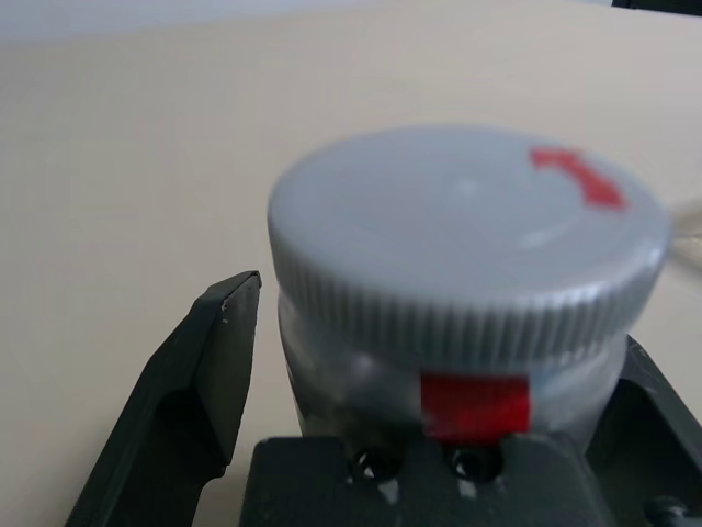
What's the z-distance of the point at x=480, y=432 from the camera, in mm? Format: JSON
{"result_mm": 62}
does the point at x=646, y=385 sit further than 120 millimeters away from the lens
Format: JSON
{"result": false}
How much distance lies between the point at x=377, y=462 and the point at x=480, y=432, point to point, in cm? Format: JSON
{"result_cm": 1.6}
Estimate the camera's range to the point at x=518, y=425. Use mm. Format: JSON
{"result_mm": 63}
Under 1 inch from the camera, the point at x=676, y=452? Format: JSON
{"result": false}
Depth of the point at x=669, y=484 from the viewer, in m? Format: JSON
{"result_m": 0.065}
